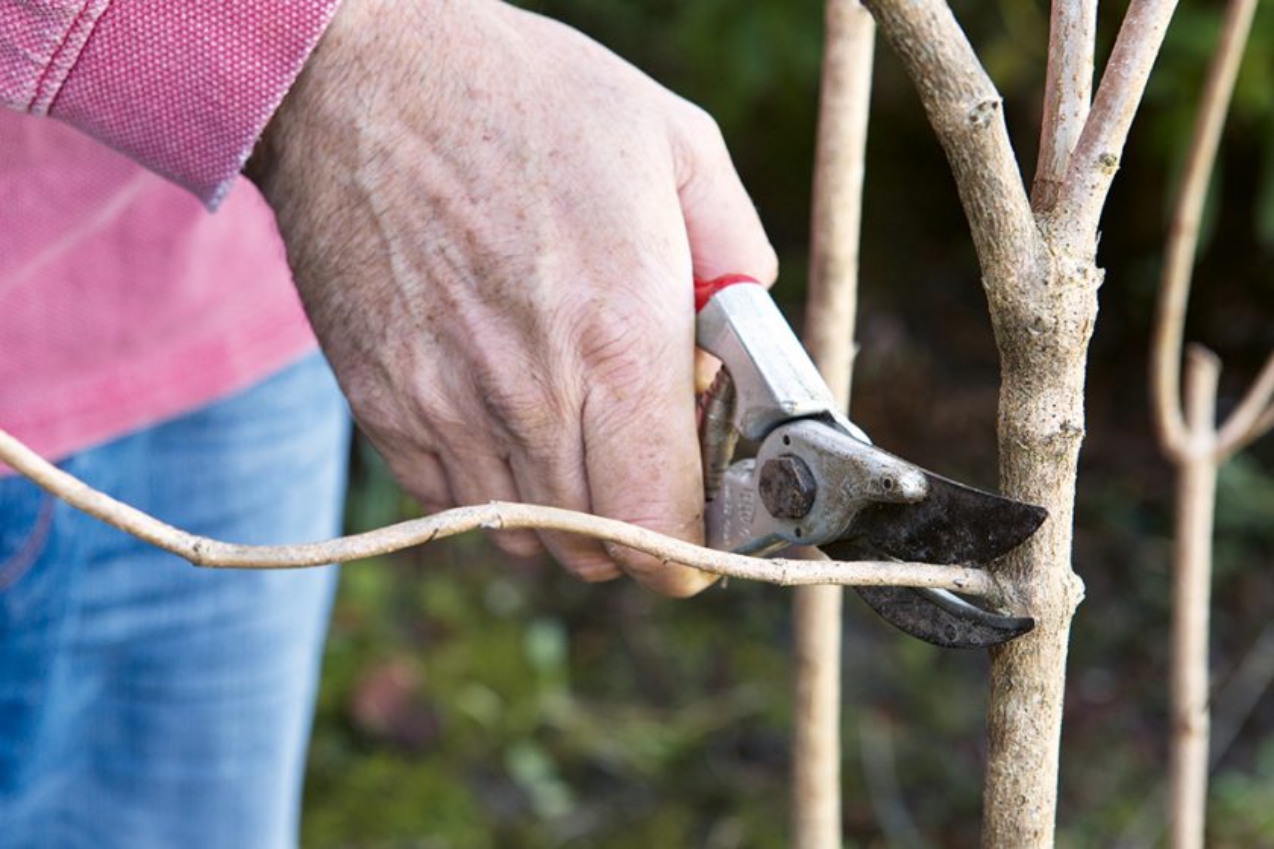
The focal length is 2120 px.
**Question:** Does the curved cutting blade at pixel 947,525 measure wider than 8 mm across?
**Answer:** Yep.

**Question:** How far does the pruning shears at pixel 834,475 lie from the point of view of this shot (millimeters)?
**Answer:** Roughly 536 mm.

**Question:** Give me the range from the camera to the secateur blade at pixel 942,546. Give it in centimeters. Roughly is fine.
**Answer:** Roughly 51 cm from the viewpoint.

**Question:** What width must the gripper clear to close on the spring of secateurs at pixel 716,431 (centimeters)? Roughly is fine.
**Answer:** 1 cm or so.

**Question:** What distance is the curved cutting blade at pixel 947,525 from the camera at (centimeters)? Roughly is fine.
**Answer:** The camera is 51 cm from the curved cutting blade at pixel 947,525.

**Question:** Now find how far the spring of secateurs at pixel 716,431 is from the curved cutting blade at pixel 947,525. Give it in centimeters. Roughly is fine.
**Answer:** My estimate is 10 cm.

